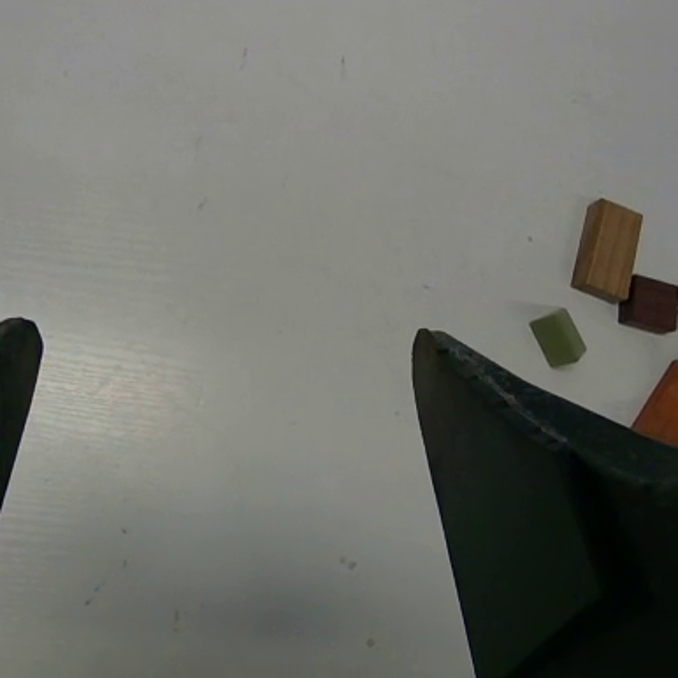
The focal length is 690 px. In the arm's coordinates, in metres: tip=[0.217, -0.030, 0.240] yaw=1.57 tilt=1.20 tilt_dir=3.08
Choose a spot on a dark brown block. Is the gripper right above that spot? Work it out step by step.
Dark brown block: at (649, 310)
Going straight down, the gripper lands at: (167, 424)
Offset right in the picture: about 0.285 m
Offset up in the picture: about 0.072 m
Picture right, in the arm's axes = (cos(yaw), sin(yaw)) = (cos(1.57), sin(1.57)) = (0.001, 1.000)
Picture up, in the arm's axes = (-sin(yaw), cos(yaw)) = (-1.000, 0.001)
Move = offset right * picture right + offset up * picture up = 0.285 * (0.001, 1.000) + 0.072 * (-1.000, 0.001) = (-0.072, 0.285) m
New position = tip + move = (0.217, -0.030) + (-0.072, 0.285) = (0.145, 0.255) m
Distance to move = sqrt((-0.072)^2 + 0.285^2) = 0.294 m
Lined up (within 0.02 m)? 0.294 >= 0.02, so no
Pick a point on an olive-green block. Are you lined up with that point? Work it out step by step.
Olive-green block: at (555, 331)
Going straight down, the gripper lands at: (167, 424)
Offset right in the picture: about 0.225 m
Offset up in the picture: about 0.057 m
Picture right, in the arm's axes = (cos(yaw), sin(yaw)) = (cos(1.57), sin(1.57)) = (0.001, 1.000)
Picture up, in the arm's axes = (-sin(yaw), cos(yaw)) = (-1.000, 0.001)
Move = offset right * picture right + offset up * picture up = 0.225 * (0.001, 1.000) + 0.057 * (-1.000, 0.001) = (-0.057, 0.225) m
New position = tip + move = (0.217, -0.030) + (-0.057, 0.225) = (0.160, 0.195) m
Distance to move = sqrt((-0.057)^2 + 0.225^2) = 0.232 m
Lined up (within 0.02 m)? 0.232 >= 0.02, so no
